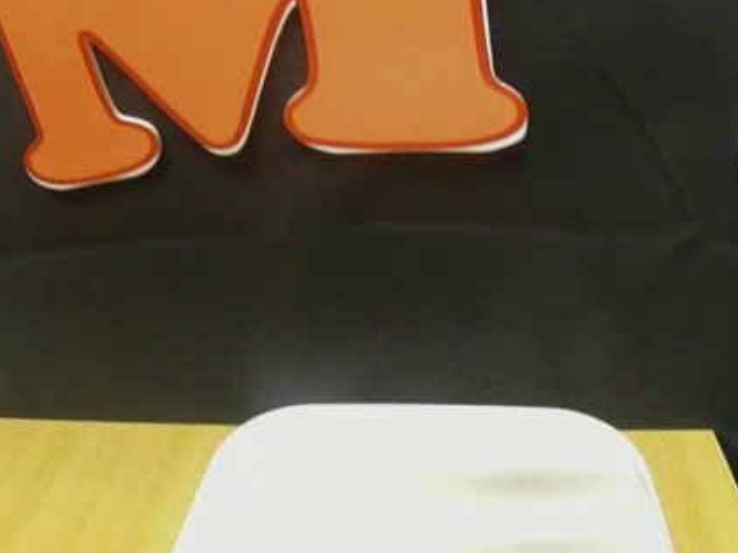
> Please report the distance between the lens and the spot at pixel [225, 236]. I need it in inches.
Approx. 15.6 in
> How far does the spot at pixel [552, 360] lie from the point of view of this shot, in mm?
Approx. 456 mm
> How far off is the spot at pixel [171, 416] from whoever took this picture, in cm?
Approx. 58.1 cm
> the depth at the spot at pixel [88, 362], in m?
Approx. 0.524 m
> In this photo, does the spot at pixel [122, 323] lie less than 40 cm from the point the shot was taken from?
No
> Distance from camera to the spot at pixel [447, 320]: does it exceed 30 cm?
Yes
